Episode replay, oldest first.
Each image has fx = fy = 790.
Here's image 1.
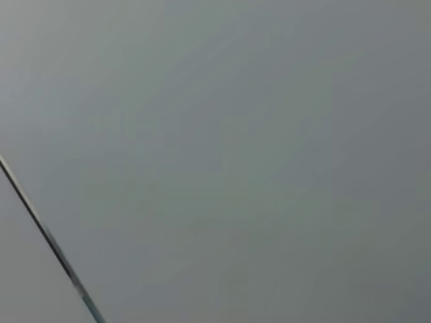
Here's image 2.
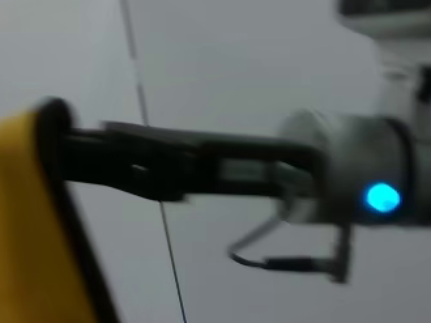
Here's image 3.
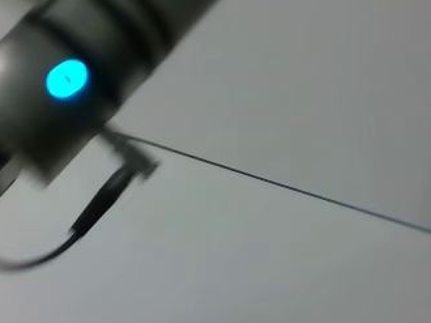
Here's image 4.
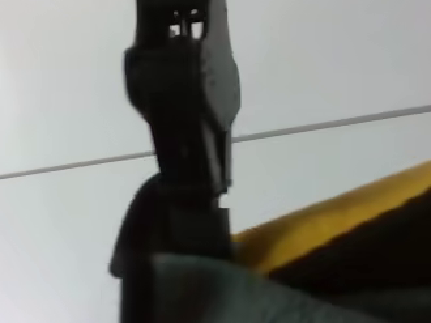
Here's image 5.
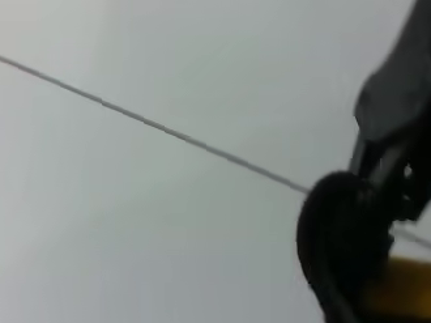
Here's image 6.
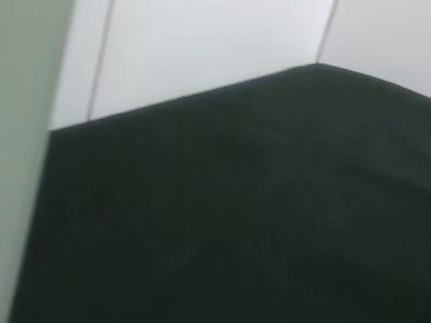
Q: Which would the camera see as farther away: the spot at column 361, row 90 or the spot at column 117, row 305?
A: The spot at column 361, row 90.
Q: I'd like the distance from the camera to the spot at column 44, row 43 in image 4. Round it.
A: 0.85 metres.
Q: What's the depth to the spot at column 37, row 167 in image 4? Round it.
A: 0.77 metres.
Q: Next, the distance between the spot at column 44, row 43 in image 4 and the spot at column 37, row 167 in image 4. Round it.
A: 0.15 metres.
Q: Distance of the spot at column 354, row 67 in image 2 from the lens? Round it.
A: 0.88 metres.
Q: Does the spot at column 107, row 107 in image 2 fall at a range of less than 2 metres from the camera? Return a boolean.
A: True
